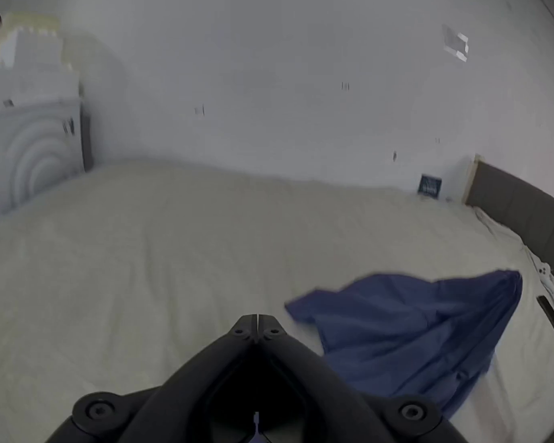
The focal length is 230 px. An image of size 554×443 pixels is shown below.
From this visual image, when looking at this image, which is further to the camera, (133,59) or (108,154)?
(108,154)

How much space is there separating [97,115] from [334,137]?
1190 millimetres

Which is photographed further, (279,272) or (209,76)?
(209,76)

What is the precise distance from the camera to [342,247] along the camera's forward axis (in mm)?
494

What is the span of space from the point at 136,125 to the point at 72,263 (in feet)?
2.830

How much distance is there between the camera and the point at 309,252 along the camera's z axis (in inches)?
18.02

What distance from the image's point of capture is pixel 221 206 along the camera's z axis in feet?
1.925

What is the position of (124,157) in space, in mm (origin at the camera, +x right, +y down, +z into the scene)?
(-757, -323, 941)

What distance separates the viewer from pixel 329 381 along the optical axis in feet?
0.195

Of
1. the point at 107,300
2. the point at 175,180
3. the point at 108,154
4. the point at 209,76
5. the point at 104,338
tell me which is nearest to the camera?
the point at 104,338

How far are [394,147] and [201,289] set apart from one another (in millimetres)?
1115

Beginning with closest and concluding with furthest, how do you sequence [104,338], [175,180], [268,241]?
[104,338]
[268,241]
[175,180]

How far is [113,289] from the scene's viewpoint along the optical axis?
0.885 ft

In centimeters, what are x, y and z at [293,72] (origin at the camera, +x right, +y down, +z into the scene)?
(8.1, -64.3, 85.2)

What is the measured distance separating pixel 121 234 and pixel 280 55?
0.922m

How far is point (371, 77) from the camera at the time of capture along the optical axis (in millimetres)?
874

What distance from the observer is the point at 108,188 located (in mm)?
570

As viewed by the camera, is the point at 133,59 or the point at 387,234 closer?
the point at 387,234

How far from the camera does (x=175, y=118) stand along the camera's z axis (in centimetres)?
89.6

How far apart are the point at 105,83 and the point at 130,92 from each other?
0.569 feet

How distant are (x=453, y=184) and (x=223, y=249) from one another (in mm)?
1439

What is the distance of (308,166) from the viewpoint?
3.437 ft

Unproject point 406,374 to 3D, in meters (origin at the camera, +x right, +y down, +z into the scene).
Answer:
(0.154, 0.175, 0.199)
